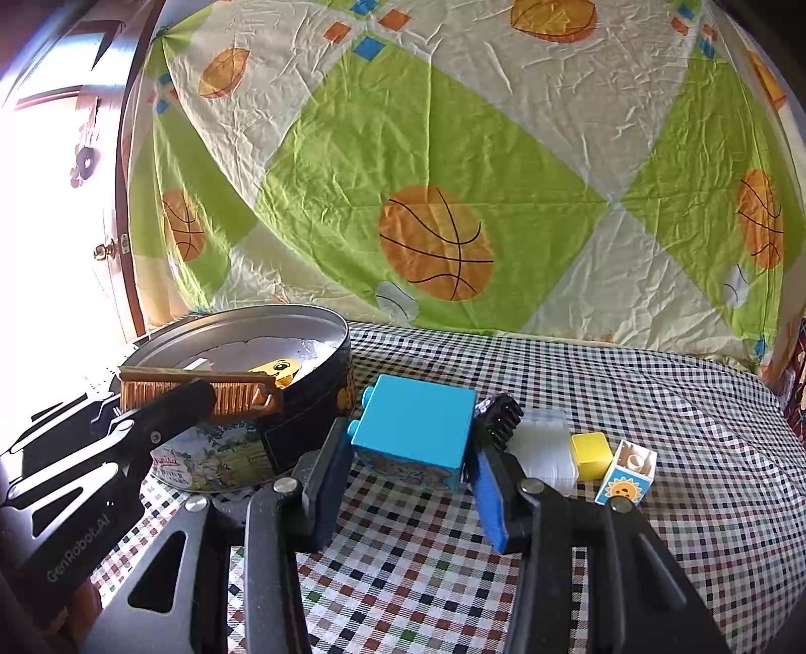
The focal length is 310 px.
If someone accidentally deleted half the image and the yellow cube at [592, 448] survived, which half went, left or right? -> Left.
Dragging both straight at the camera, does the blue toy brick at [412, 421] reach it after the yellow cube at [592, 448]? -> No.
Is pulling the blue toy brick at [412, 421] to the right in the photo a way to move it away from the yellow cube at [592, 448]? -> No.
